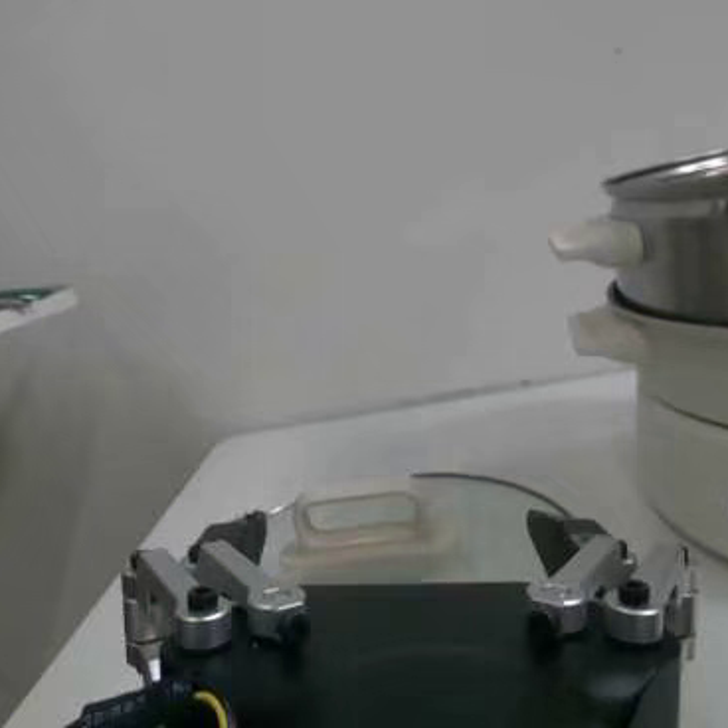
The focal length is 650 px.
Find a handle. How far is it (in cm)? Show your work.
Location: (606, 242)
Opposite edges: (552, 233), (643, 247)
Size in pixels = √((643 − 552)² + (247 − 233)²) = 92 px
Physical size ≈ 5.3 cm
Distance = focal length × physical size ÷ size in pixels = 650 × 5.3 ÷ 92 = 37.4 cm
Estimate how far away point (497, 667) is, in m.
0.14
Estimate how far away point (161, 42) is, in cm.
66.5
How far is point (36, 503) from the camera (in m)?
0.83
